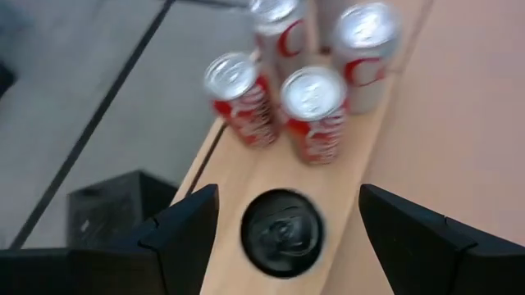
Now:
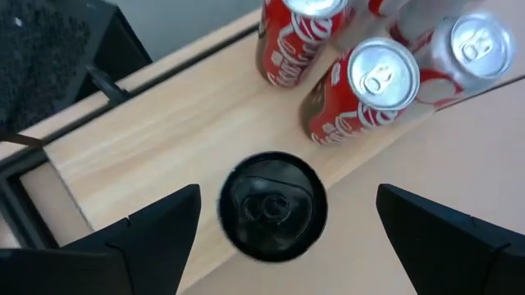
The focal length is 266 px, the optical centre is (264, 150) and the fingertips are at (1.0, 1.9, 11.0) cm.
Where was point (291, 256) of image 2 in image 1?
[312, 262]
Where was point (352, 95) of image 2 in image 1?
[300, 121]
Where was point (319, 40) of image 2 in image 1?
[261, 101]
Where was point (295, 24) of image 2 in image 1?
[238, 105]
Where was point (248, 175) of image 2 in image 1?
[254, 221]
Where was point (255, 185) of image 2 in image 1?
[262, 225]
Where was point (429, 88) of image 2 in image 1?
[359, 73]
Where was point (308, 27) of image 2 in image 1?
[247, 99]
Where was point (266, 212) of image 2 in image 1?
[277, 239]
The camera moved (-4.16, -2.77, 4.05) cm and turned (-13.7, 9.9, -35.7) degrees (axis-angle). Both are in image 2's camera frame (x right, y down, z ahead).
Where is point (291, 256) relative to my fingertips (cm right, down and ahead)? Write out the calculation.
Same point in image 1: (312, 262)
Lens distortion: small
With the camera's turn undone = (312, 262) rotated by (13.7, -9.9, 35.7) degrees = (216, 189)
Parallax in x = 216 − 291 = -75 px
Pixels from centre = 216 − 264 = -48 px
Depth = (focal length × move right − pixels from centre × move ahead) / parallax = (266 × (-4.16) − (-48) × 4.05) / (-75) = (-1106.56 − (-194.4)) / (-75) = -912.16 / (-75) = 12.2 cm
Right of the camera = (x − centre x) × depth / focal length = (291 − 264) × 12.2 / 266 = 1.2 cm
Down from the camera = (y − centre y) × depth / focal length = (256 − 150) × 12.2 / 266 = 4.9 cm
From the fingertips = (right, down, depth) − fingertips = (1.2, 4.9, 12.2) − (1.0, 1.9, 11.0) = (0.2, 3.0, 1.2) cm
Between the fingers? no
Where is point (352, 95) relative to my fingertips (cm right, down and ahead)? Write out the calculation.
Same point in image 1: (300, 121)
Lens distortion: small
With the camera's turn undone = (300, 121) rotated by (13.7, -9.9, 35.7) degrees = (287, 72)
Parallax in x = 287 − 352 = -65 px
Pixels from centre = 287 − 264 = 23 px
Depth = (focal length × move right − pixels from centre × move ahead) / parallax = (266 × (-4.16) − 23 × 4.05) / (-65) = (-1106.56 − 93.15) / (-65) = -1199.71 / (-65) = 18.5 cm
Right of the camera = (x − centre x) × depth / focal length = (352 − 264) × 18.5 / 266 = 6.1 cm
Down from the camera = (y − centre y) × depth / focal length = (95 − 150) × 18.5 / 266 = -3.8 cm
From the fingertips = (right, down, depth) − fingertips = (6.1, -3.8, 18.5) − (1.0, 1.9, 11.0) = (5.1, -5.7, 7.5) cm
Between the fingers? no
